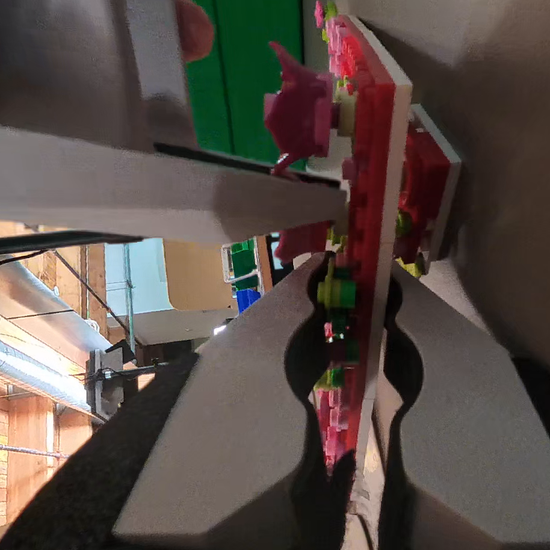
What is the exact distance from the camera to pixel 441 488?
6.4cm

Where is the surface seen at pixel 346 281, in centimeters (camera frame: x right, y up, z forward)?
(1.7, -0.2, 11.0)

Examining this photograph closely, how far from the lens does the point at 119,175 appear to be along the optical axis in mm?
89

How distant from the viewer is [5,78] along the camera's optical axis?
0.300 feet

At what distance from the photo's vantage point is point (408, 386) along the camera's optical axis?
94 mm

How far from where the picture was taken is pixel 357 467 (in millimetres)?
143

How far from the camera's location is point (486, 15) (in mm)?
99

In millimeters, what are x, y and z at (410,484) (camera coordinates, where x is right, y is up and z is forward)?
(20, -30, 66)

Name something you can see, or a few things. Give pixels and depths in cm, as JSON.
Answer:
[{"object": "rose", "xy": [297, 114], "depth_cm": 10.1}]

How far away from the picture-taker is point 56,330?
5.03 metres

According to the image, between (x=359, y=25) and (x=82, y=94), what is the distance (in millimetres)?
109

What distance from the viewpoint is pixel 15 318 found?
456.7 centimetres
